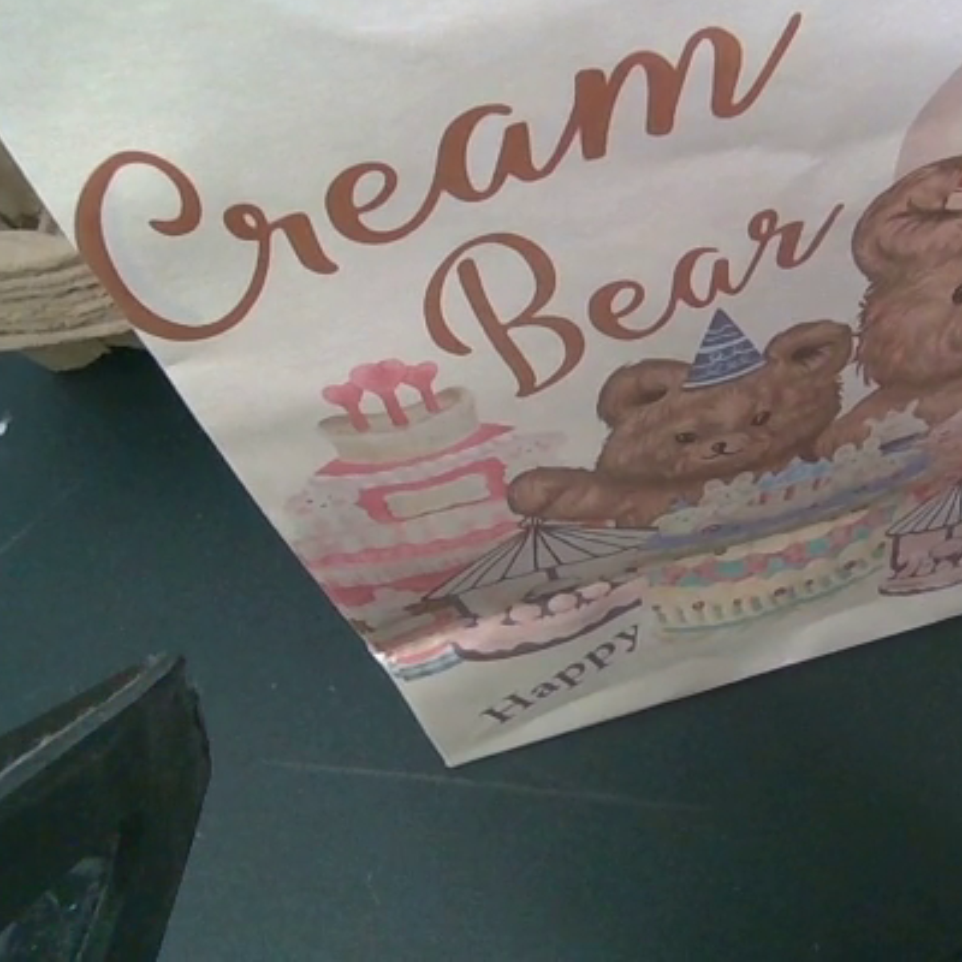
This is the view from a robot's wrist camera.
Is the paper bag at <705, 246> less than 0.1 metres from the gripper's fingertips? Yes
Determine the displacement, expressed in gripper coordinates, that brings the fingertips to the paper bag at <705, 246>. Right 0.009 metres / up 0.034 metres / forward 0.050 metres
